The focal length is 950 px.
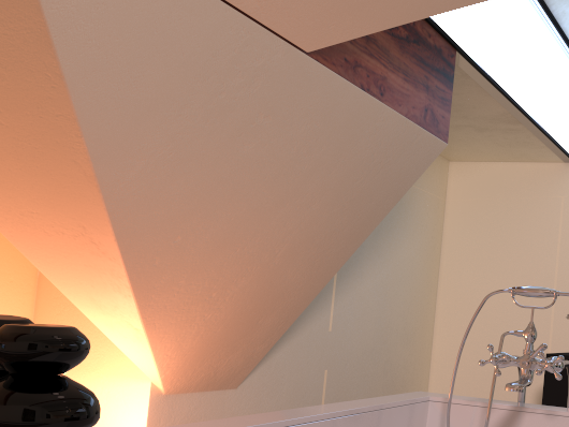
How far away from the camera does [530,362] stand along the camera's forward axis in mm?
2635

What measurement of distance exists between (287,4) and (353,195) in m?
1.15

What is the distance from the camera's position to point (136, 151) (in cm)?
228

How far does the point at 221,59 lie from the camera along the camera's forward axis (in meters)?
2.27

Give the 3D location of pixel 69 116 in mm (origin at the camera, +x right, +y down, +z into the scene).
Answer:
(-453, -203, 2068)

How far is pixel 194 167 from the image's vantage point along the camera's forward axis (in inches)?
98.3

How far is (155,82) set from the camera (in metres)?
2.16

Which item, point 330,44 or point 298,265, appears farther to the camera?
point 298,265

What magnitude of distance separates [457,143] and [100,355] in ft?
9.09

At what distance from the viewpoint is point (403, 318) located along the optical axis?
17.9 feet

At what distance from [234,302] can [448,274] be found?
9.85 feet

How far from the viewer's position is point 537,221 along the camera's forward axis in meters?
5.76

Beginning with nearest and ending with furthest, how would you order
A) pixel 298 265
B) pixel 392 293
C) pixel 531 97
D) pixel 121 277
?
pixel 121 277 < pixel 298 265 < pixel 531 97 < pixel 392 293

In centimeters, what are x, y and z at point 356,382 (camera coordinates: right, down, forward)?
(38, 88, 491)

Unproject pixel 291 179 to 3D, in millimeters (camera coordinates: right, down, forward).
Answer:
(22, -101, 2896)

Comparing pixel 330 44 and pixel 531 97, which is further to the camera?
pixel 531 97

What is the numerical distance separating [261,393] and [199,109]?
195 centimetres

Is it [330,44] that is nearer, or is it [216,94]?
[216,94]

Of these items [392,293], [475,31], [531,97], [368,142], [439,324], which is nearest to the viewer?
[368,142]

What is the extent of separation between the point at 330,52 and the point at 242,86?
0.35m

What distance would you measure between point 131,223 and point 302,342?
78.1 inches

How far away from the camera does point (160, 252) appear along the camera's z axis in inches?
105

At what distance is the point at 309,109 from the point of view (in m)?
2.69
